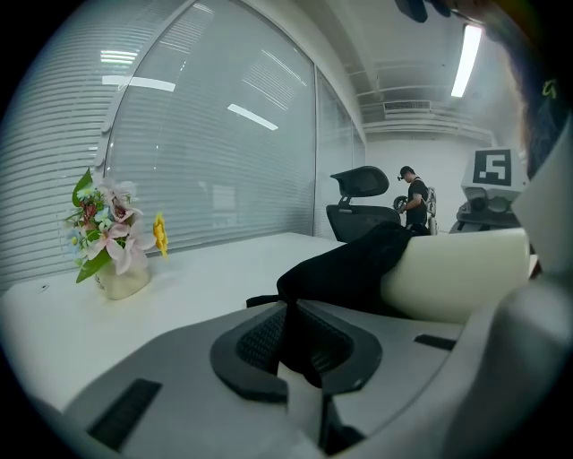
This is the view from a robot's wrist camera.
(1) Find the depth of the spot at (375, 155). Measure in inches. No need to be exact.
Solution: I'd say 96 inches.
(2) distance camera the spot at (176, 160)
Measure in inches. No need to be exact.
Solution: It's roughly 13 inches from the lens.
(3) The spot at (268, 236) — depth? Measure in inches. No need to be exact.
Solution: About 27 inches from the camera.
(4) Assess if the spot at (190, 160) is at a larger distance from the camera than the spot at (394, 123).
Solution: No
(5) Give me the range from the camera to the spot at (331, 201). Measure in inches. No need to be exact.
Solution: The spot at (331, 201) sits about 48 inches away.
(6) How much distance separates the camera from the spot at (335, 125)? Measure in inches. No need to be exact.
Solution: Maybe 47 inches.
